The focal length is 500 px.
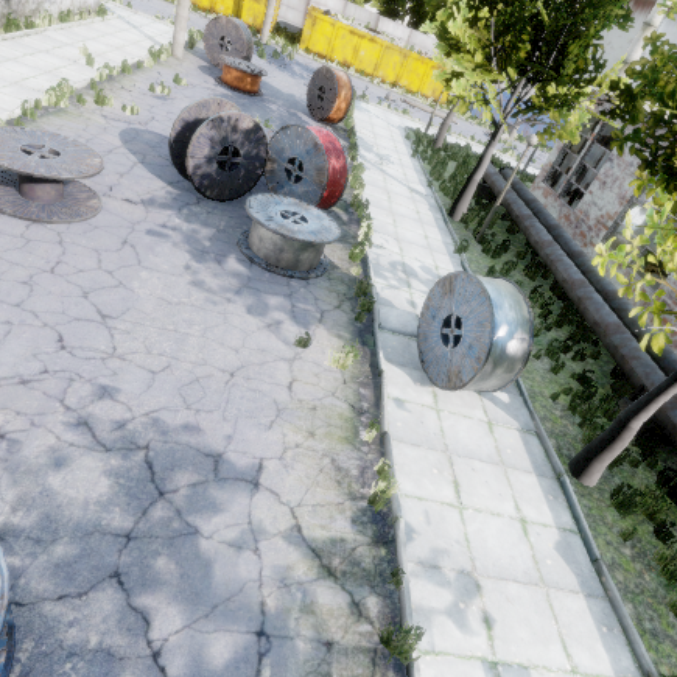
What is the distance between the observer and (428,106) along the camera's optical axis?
3756cm

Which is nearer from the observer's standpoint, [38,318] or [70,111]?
[38,318]

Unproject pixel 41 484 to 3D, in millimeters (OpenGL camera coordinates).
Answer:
(-3122, -1550, -5223)

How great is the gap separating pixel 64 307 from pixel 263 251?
4119 mm

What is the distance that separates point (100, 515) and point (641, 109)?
7336 millimetres

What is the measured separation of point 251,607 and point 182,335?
14.3 feet

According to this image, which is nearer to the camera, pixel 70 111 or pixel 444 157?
pixel 70 111

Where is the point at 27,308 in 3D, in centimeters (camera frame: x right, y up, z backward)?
(-445, 41, -723)

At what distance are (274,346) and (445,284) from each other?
3.24 metres

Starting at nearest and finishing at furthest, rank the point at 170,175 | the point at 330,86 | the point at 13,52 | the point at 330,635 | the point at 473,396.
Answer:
the point at 330,635, the point at 473,396, the point at 170,175, the point at 13,52, the point at 330,86

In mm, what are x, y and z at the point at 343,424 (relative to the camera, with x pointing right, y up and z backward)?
(80, -1306, -7466)

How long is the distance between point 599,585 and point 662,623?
89 centimetres

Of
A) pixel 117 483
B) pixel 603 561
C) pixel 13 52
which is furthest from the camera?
pixel 13 52

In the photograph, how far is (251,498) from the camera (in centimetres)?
591

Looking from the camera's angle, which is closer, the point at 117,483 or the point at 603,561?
the point at 117,483

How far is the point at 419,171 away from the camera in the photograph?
21.2 meters

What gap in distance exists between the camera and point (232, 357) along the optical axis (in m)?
7.86

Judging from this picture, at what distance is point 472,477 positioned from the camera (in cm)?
743

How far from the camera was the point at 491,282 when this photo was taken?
8.30 m

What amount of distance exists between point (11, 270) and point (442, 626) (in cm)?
788

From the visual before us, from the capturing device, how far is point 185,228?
1068cm

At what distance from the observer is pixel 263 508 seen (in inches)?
231

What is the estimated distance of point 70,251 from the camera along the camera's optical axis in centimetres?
868
